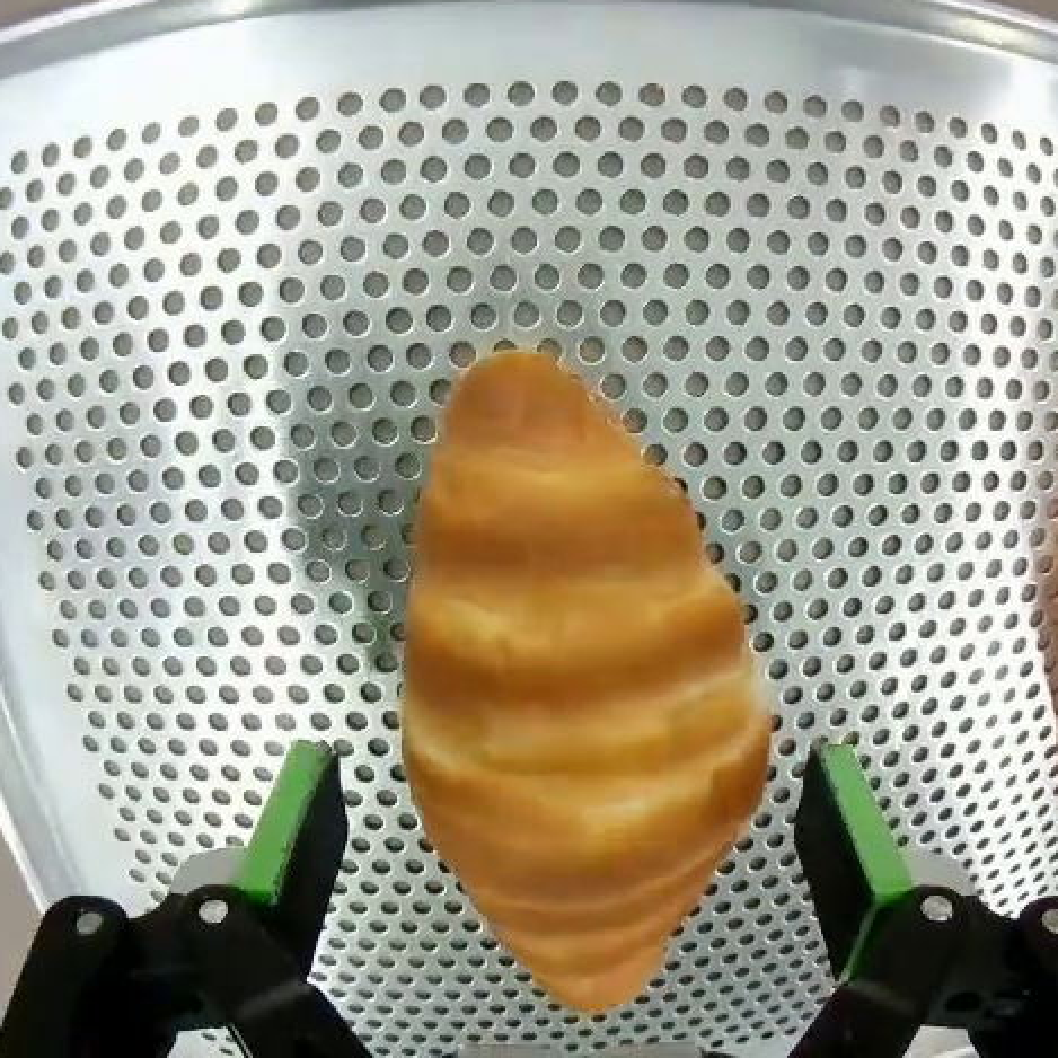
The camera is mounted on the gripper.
[request] In the real world, how wide is the croissant, in cm?
[reply] 6 cm
[request] From the camera, how far is the croissant, in cm?
[reply] 13 cm
